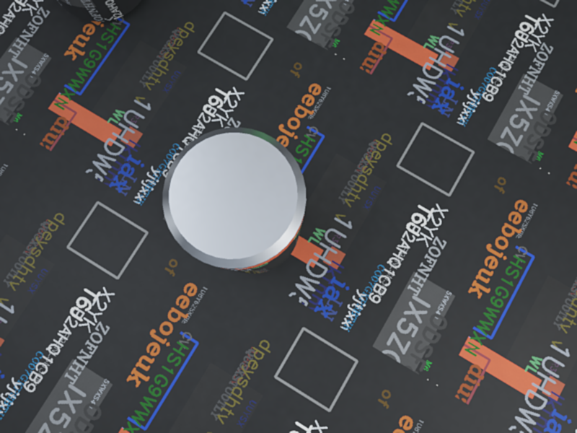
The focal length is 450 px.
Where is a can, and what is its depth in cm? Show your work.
Pixel: (236, 200)
Edge pixels: (164, 182), (303, 213)
Span in pixels = sqrt((303 - 164)^2 + (213 - 182)^2) = 142 px
Real span: about 6.5 cm
Depth = focal length * real span / span in pixels = 450 * 6.5 / 142 = 20.6 cm
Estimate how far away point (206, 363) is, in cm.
31.2
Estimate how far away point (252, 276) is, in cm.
32.0
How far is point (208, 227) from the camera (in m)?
0.20
